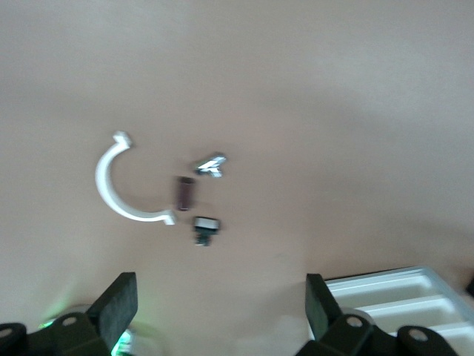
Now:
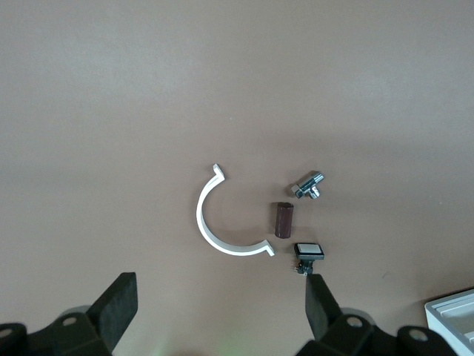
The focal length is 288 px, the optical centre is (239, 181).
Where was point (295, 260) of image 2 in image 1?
[194, 231]
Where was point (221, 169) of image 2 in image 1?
[128, 137]
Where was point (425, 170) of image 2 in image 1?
[323, 168]
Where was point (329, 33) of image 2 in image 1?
[244, 18]
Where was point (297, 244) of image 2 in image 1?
[197, 217]
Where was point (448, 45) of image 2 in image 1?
[358, 53]
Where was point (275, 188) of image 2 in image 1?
[181, 162]
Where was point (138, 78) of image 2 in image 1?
[43, 30]
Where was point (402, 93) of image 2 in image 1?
[310, 91]
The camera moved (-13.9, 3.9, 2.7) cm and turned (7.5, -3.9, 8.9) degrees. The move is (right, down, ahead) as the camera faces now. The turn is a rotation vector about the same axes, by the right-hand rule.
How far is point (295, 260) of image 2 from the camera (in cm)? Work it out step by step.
Match in image 1: (194, 231)
Lens distortion: small
Without the rotation = (194, 231) rotated by (-7.5, 3.9, -8.9) degrees = (224, 275)
Parallax in x = 224 - 295 = -71 px
Pixels from centre = 224 - 239 = -15 px
Depth = (focal length × move right - pixels from centre × move ahead) / parallax = (288 × (-13.9) - (-15) × 2.7) / (-71) = (-4003.2 - (-40.5)) / (-71) = -3962.7 / (-71) = 55.8 cm
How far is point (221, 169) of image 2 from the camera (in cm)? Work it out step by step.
Match in image 1: (128, 137)
Lens distortion: small
Without the rotation = (128, 137) rotated by (-7.5, 3.9, -8.9) degrees = (148, 191)
Parallax in x = 148 - 221 = -73 px
Pixels from centre = 148 - 239 = -91 px
Depth = (focal length × move right - pixels from centre × move ahead) / parallax = (288 × (-13.9) - (-91) × 2.7) / (-73) = (-4003.2 - (-245.7)) / (-73) = -3757.5 / (-73) = 51.5 cm
